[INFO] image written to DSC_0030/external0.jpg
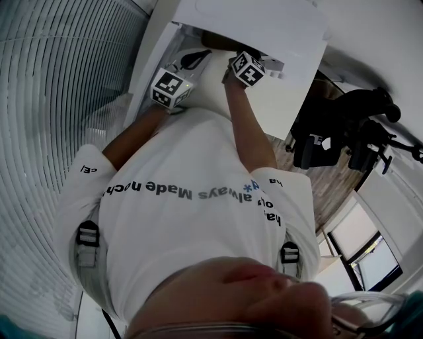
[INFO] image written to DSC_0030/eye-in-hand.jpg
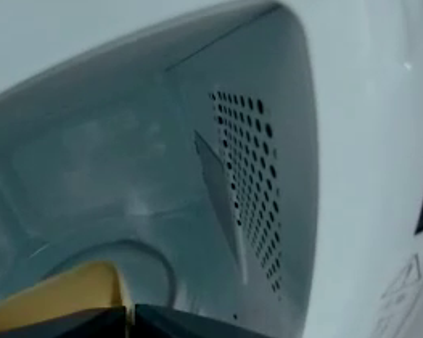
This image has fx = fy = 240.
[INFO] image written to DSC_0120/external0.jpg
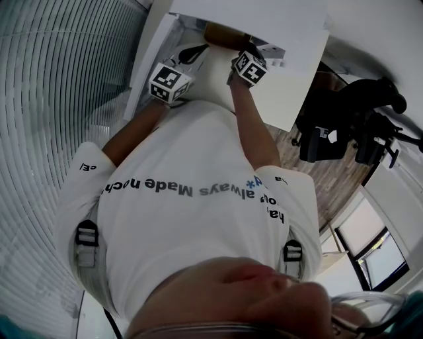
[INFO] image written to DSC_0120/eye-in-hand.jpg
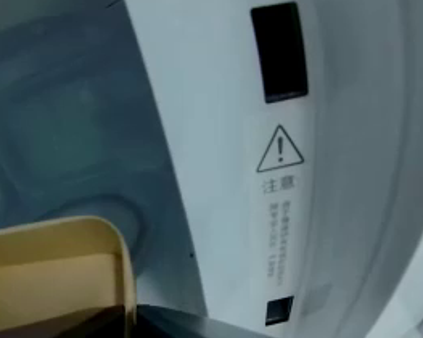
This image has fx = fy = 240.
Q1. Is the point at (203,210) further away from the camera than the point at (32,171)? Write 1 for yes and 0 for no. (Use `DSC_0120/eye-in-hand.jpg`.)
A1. 0

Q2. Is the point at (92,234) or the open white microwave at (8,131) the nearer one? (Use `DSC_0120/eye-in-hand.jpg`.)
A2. Closer: the point at (92,234)

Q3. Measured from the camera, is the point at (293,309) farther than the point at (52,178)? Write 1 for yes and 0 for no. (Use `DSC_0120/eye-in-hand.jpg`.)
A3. 0

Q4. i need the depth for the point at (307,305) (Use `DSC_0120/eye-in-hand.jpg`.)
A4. 4.1 inches or so.

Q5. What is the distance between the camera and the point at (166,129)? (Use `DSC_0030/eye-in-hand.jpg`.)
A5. Roughly 11.3 inches.

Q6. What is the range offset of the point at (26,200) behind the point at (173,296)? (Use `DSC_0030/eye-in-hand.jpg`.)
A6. Roughly 2.0 inches.

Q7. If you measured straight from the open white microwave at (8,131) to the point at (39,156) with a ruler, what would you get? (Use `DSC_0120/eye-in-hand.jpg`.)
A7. 2.3 inches

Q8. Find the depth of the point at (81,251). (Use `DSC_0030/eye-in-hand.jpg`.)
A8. It's 9.9 inches away.

